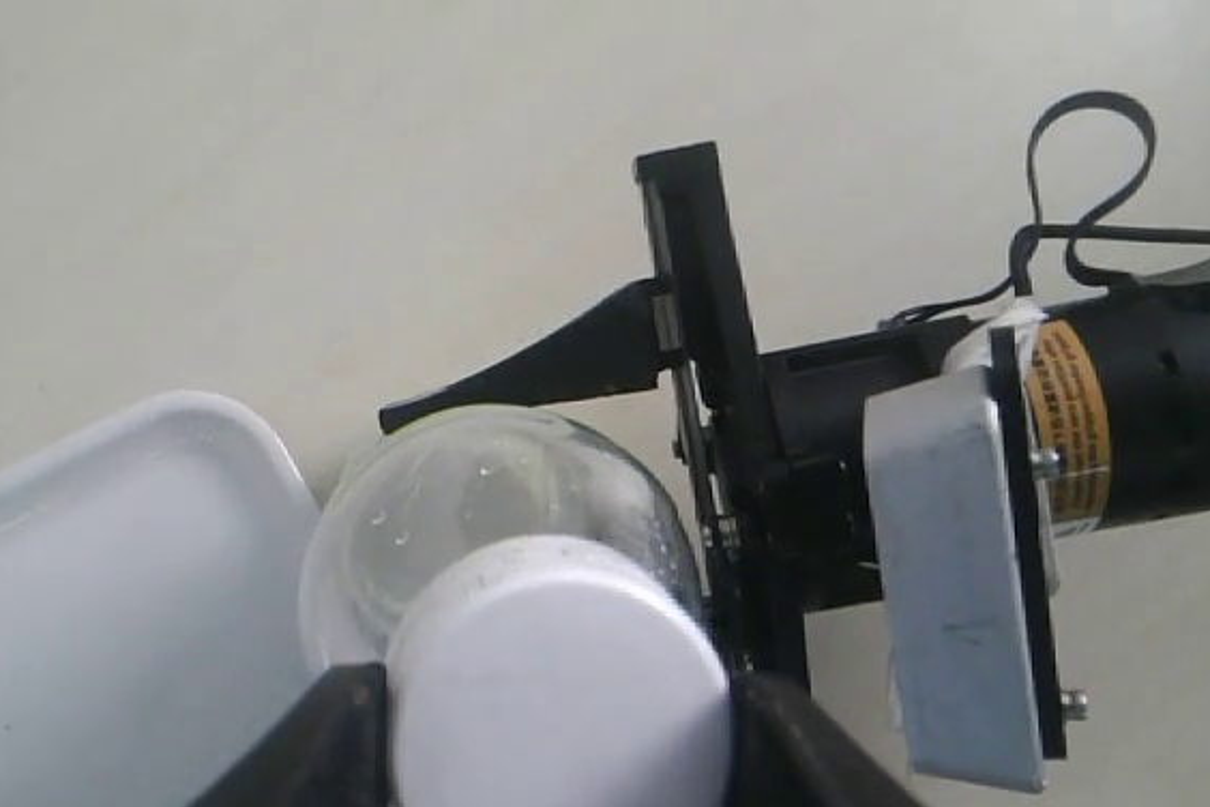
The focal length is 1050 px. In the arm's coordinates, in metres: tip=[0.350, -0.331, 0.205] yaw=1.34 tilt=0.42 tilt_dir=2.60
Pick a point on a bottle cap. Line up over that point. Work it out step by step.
Bottle cap: pixel (558, 728)
Spot straight below the gripper: (469, 591)
Gap right in the image ≈ -0.005 m (as if seen from straight overhead; perspective puts the point's pixel right of the landing spot)
Gap up in the image ≈ 0.006 m (as if seen from straight overhead; perspective puts the point's pixel below the landing spot)
Image right, in the arm's axes = (cos(yaw), sin(yaw)) = (cos(1.34), sin(1.34)) = (0.229, 0.973)
Image up, in the arm's axes = (-sin(yaw), cos(yaw)) = (-0.973, 0.229)
Move = gap right * image right + gap up * image up = -0.005 * (0.229, 0.973) + 0.006 * (-0.973, 0.229) = (-0.007, -0.003) m
New position = tip + move = (0.350, -0.331) + (-0.007, -0.003) = (0.343, -0.334) m
Length of the move = sqrt((-0.007)^2 + (-0.003)^2) = 0.008 m
Lined up to begin with (within 0.02 m)? 0.008 < 0.02, so yes
